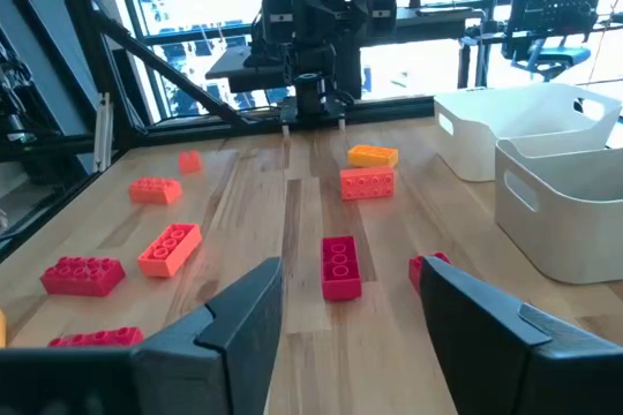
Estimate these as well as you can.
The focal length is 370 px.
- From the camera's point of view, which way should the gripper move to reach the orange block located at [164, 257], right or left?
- Left
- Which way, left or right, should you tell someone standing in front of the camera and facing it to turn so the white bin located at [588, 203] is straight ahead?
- Left
